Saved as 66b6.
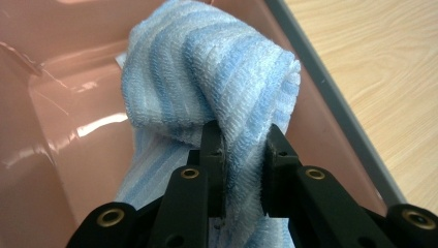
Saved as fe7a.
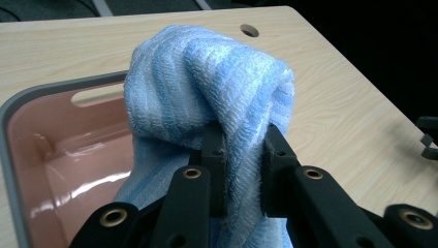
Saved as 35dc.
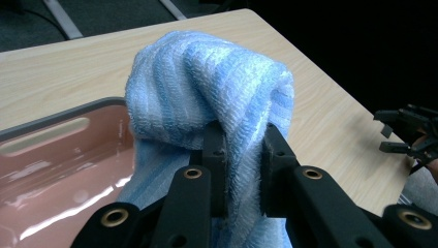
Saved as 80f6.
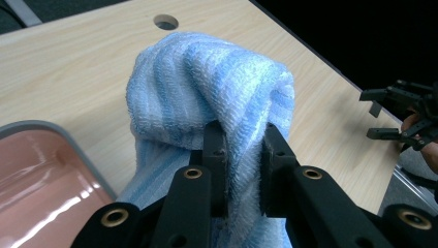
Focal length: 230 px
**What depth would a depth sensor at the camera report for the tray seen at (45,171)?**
259 millimeters

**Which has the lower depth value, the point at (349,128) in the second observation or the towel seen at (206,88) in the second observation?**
the towel seen at (206,88) in the second observation

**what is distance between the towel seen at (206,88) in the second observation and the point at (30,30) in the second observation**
397 millimeters

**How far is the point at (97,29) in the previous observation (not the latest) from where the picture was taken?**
1392 millimeters

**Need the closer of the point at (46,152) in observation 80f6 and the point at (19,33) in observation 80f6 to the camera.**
the point at (46,152) in observation 80f6

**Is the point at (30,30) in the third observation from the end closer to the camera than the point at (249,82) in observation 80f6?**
no

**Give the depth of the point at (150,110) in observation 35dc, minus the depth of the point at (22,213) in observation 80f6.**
-129 millimeters

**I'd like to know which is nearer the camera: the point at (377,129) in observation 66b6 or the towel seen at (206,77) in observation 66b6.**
the towel seen at (206,77) in observation 66b6

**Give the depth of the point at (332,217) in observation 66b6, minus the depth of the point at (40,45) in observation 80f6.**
-295 millimeters

